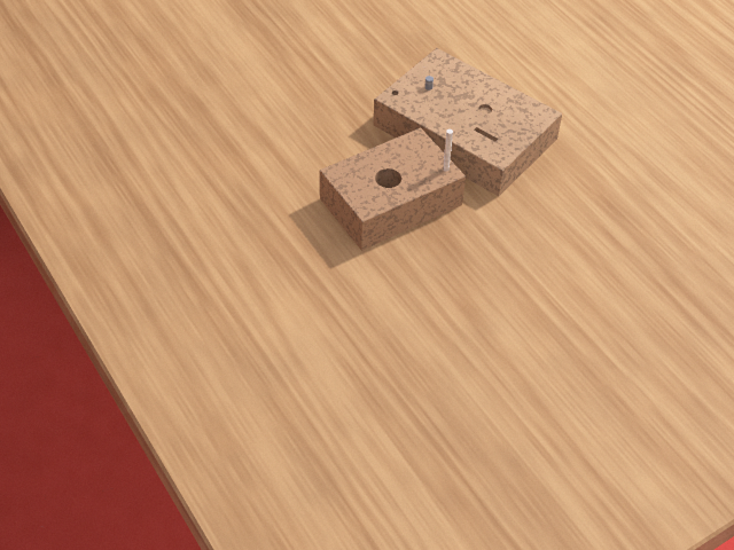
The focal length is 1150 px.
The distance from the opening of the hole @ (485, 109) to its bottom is 3 millimeters.
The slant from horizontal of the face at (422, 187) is 2°.
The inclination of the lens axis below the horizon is 50°.
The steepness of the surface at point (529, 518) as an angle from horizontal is 0°.
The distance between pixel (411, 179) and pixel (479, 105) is 99 millimeters.
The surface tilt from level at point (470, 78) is 0°.
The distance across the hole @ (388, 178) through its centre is 19 millimeters.
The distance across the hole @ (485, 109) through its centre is 11 millimeters.
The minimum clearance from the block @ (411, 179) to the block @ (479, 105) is 5 millimeters.
